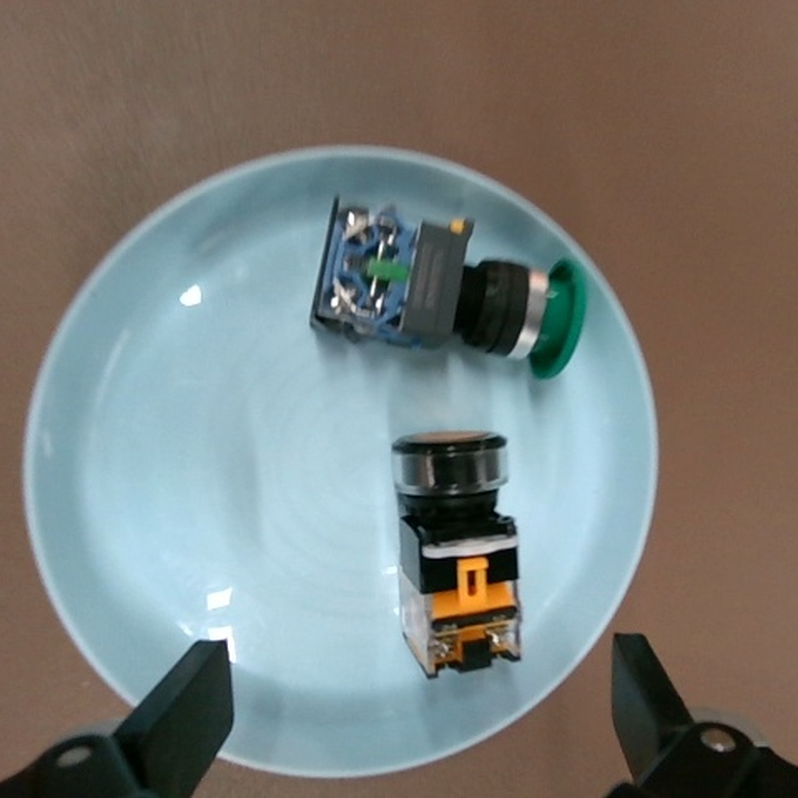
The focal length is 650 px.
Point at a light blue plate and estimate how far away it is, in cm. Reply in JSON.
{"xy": [211, 491], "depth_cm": 18.9}
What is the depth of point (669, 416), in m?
0.239
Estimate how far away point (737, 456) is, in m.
0.248
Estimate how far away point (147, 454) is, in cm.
18.3
